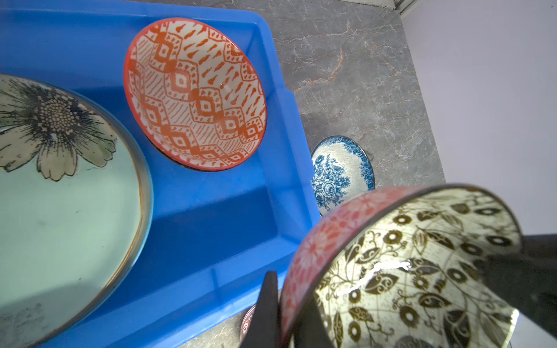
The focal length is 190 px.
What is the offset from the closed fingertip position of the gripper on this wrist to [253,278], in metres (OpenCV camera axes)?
(-0.025, 0.040, 0.084)

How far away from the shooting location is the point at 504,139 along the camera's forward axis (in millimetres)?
384

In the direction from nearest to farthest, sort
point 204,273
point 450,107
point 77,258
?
point 77,258 → point 204,273 → point 450,107

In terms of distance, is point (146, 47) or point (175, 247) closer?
point (146, 47)

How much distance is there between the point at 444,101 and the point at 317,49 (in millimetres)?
323

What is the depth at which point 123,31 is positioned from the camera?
16.2 centimetres

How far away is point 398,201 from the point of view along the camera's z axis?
0.07m

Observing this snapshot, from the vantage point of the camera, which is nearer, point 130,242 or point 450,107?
point 130,242

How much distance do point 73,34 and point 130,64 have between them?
0.230 feet

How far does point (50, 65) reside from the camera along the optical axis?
17.0 cm

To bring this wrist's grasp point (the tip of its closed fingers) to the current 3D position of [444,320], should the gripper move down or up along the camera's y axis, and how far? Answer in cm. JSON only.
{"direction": "down", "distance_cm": 2.7}

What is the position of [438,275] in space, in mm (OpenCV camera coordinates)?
(91, 57, 114)

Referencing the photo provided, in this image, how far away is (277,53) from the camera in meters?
0.32

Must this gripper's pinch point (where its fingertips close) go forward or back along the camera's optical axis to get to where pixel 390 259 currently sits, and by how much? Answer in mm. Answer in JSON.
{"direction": "forward", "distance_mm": 31}

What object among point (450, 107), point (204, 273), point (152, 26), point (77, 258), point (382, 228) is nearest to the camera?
point (382, 228)

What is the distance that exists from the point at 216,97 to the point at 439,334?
0.826 ft

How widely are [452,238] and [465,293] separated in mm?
29

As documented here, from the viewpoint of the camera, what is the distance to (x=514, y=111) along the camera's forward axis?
36.8 centimetres

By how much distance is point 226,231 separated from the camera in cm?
24.7

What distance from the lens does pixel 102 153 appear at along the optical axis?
0.585ft

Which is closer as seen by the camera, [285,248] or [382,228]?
[382,228]

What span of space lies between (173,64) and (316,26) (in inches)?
11.21

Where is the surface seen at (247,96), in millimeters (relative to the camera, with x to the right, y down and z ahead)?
(-37, -75, 213)

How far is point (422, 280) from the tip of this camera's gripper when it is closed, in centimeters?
9.0

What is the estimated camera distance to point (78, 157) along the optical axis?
17.4 centimetres

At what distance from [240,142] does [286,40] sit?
0.718ft

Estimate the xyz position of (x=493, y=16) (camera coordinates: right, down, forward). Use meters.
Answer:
(0.399, -0.274, 0.370)
